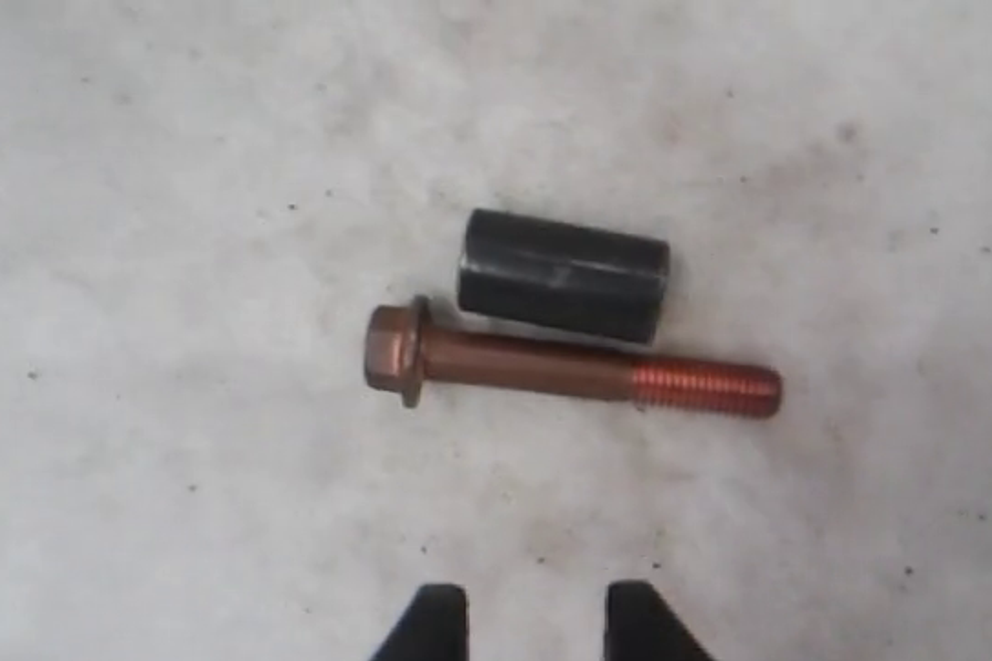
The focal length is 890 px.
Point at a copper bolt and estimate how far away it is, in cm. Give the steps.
Pixel: (574, 369)
Opposite edges: (364, 350), (745, 364)
Size in the image = √((745 - 364)² + (364 - 350)²) = 381 px
Physical size ≈ 6.8 cm
Depth = focal length × physical size / size in the image = 890 × 6.8 / 381 = 15.9 cm
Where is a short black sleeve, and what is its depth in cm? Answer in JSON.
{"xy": [563, 274], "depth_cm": 14.8}
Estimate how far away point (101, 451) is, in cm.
18.7
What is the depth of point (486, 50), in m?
0.147
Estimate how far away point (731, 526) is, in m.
0.178
